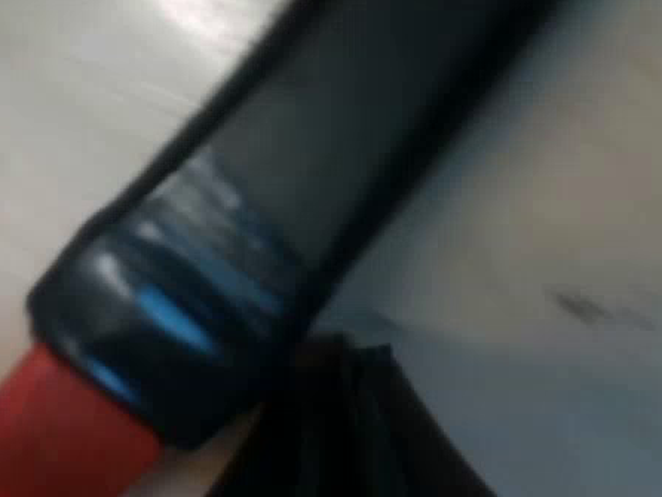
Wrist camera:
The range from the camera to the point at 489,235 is 10.9 centimeters.
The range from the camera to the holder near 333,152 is 9.2 centimeters.
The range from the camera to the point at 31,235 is 12.4 centimeters.
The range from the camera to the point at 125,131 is 11.6 centimeters.
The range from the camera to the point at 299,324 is 9.8 centimeters.
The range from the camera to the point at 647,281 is 10.7 centimeters.
